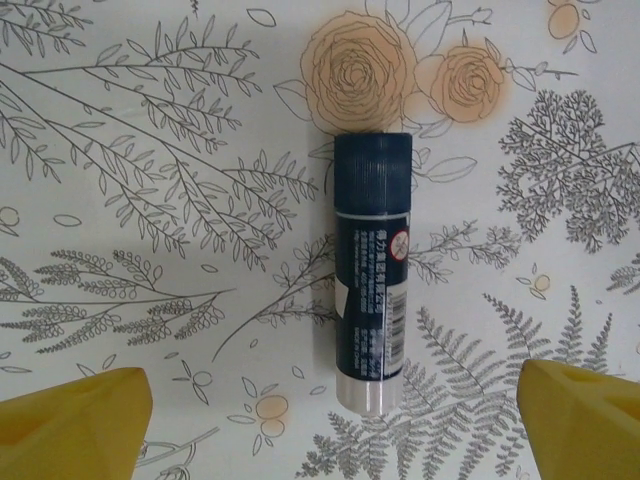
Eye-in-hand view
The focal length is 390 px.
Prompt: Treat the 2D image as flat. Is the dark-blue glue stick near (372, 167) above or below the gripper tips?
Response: above

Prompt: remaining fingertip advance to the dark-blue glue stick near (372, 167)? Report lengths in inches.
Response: 1.8

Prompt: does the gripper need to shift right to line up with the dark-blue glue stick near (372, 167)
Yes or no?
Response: yes

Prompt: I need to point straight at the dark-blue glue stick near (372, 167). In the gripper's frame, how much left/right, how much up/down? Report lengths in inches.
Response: right 0.5, up 1.6

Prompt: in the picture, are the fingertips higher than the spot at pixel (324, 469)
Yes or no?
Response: yes

